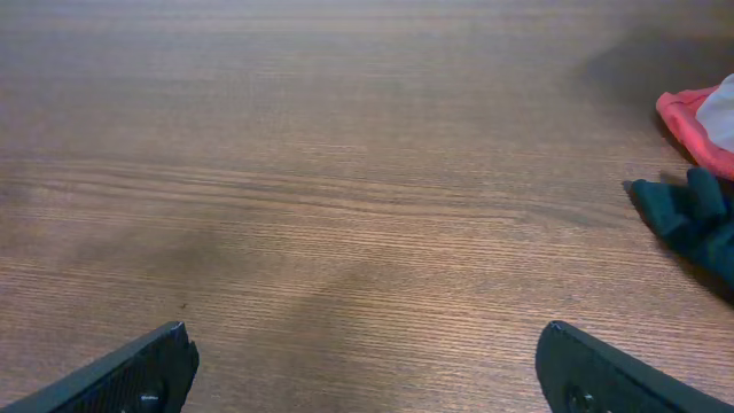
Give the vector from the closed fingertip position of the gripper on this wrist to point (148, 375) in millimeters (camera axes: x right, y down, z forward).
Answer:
(-45, 1, -18)

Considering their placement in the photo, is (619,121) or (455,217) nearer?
(455,217)

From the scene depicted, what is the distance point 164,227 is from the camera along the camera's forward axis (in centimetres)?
26.9

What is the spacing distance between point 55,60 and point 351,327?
47.9cm

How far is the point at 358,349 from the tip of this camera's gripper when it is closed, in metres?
0.124

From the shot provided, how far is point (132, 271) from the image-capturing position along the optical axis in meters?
0.247

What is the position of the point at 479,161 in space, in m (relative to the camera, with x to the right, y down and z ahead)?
(0.094, -0.036, 0.301)

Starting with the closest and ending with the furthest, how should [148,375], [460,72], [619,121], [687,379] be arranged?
[148,375] → [687,379] → [619,121] → [460,72]

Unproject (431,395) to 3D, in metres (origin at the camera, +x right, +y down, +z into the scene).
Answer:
(0.036, 0.099, 0.193)

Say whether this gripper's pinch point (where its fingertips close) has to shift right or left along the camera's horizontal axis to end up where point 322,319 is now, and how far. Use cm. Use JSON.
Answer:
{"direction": "left", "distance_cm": 2.4}

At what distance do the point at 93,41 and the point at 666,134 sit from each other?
628 mm

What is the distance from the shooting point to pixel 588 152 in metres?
0.303

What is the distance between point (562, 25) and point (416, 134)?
27.1 cm

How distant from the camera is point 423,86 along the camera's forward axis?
0.370m

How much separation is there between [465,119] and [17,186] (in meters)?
0.381

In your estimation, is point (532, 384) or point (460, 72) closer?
point (532, 384)

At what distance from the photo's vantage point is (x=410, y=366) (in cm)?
20.3

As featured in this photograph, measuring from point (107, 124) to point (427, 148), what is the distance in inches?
11.86

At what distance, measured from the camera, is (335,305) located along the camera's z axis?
0.744 ft

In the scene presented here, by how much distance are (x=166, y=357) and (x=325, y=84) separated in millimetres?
334

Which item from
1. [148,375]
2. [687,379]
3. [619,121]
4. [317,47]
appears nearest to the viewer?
[148,375]

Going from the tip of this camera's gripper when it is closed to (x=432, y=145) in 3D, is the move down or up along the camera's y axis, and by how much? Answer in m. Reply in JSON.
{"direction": "up", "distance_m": 0.085}

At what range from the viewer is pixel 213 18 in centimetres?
48.6

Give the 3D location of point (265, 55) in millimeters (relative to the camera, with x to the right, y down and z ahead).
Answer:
(-111, -169, 420)

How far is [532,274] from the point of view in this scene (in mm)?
235

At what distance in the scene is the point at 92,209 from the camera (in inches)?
11.14

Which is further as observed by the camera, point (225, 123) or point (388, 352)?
point (225, 123)
